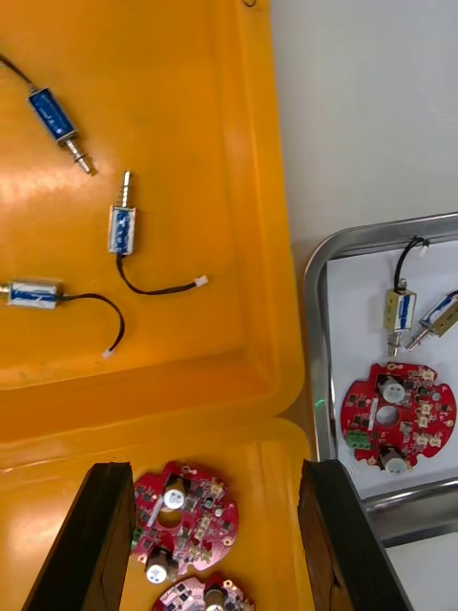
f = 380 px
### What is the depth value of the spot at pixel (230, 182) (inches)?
9.9 inches

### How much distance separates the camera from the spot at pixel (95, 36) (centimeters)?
22.8 centimeters

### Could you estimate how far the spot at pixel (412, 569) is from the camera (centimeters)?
34.8 centimeters

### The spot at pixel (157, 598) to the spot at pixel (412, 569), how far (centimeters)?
23.6 centimeters

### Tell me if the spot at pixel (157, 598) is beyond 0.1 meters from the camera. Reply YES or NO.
YES

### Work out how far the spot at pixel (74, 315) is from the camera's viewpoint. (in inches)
10.2 inches

